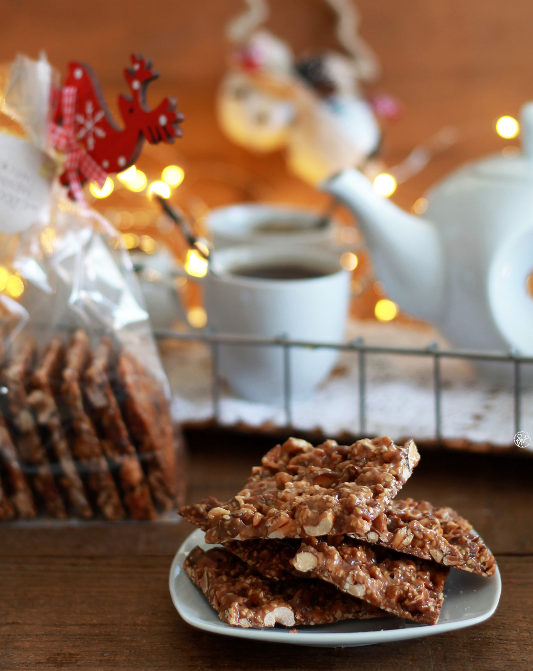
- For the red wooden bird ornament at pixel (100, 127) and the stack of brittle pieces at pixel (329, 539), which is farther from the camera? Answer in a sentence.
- Of the red wooden bird ornament at pixel (100, 127) and the stack of brittle pieces at pixel (329, 539), the camera is farther from the red wooden bird ornament.
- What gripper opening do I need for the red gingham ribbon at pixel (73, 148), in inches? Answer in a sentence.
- The span of the red gingham ribbon at pixel (73, 148) from edge to edge is 0.4 inches.
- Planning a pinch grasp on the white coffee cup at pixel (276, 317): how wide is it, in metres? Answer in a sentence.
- The white coffee cup at pixel (276, 317) is roughly 0.089 metres across.
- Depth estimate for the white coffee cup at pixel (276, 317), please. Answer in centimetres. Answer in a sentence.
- The range from the camera to the white coffee cup at pixel (276, 317) is 61.7 centimetres.
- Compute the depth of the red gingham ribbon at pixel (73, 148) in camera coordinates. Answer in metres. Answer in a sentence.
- The distance from the camera to the red gingham ribbon at pixel (73, 148) is 0.548 metres.
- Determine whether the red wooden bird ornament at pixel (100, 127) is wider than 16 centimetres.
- no
